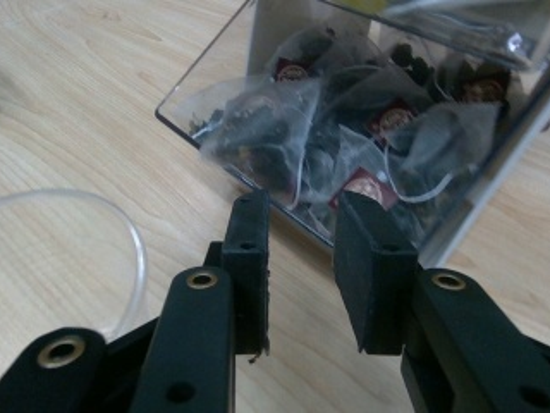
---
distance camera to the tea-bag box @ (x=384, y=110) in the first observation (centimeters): 15.3
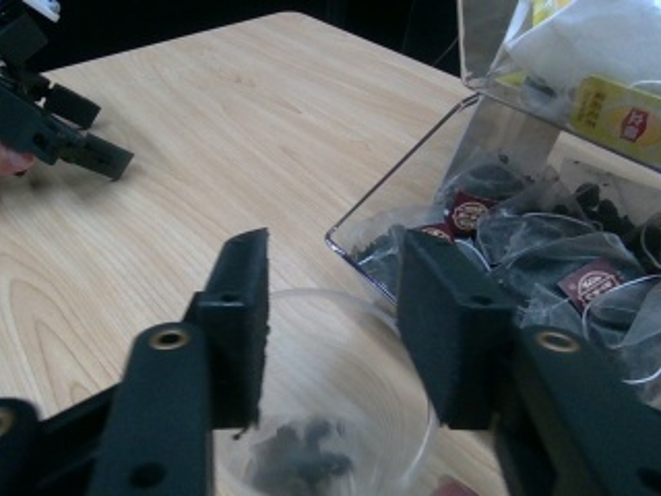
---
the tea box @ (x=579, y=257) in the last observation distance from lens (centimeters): 18.5
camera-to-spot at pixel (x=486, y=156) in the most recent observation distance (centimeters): 23.4
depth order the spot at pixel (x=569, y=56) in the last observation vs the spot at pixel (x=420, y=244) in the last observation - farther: spot at pixel (x=569, y=56) in the last observation
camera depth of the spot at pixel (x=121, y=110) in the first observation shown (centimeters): 29.8
